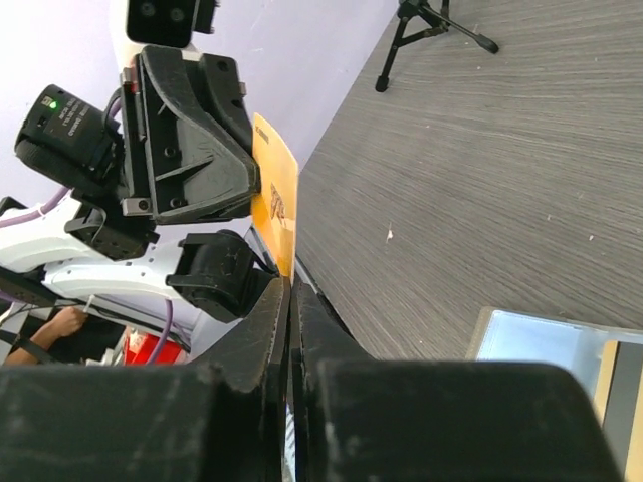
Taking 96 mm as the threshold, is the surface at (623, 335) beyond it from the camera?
Yes.

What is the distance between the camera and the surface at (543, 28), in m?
It's roughly 0.387 m from the lens.

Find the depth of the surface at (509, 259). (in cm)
It's about 31.2 cm away.

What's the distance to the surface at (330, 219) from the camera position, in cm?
56.6 cm, roughly.

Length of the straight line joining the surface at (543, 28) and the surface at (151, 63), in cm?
It comes to 33.8 cm.

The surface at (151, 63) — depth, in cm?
Looks like 22.6 cm.

